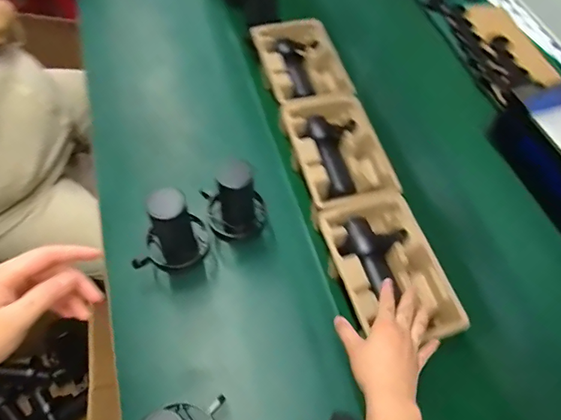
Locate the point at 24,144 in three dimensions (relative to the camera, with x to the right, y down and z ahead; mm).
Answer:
(-496, -127, 843)

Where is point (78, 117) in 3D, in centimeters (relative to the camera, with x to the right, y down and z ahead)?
(-52.3, -24.0, 112.9)

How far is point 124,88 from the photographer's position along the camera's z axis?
96.7 centimetres

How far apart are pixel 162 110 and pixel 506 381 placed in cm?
86.2

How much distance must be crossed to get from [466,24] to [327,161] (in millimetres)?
602

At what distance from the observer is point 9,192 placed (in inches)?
32.94

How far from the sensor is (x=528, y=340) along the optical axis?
0.785 metres

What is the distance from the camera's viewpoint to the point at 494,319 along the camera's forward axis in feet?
2.738

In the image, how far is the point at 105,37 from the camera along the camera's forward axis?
1000 millimetres

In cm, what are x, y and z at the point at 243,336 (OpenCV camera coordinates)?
(-5.7, 19.7, 67.8)

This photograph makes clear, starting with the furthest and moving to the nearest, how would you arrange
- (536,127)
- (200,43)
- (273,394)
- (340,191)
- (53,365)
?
(53,365) > (200,43) > (536,127) > (340,191) > (273,394)

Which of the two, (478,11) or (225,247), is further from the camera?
(478,11)

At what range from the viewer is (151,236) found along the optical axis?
2.262 ft

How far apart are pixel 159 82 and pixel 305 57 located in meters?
0.342

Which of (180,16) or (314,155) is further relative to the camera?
(180,16)

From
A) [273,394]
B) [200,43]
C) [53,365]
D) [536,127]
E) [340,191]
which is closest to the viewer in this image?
[273,394]

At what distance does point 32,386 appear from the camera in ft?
4.002

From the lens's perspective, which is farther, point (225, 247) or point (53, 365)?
point (53, 365)

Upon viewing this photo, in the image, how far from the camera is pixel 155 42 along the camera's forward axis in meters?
1.031

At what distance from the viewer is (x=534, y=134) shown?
0.845 metres

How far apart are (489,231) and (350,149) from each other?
354 millimetres

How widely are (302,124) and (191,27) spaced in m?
0.483

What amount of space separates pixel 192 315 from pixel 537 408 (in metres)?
0.597
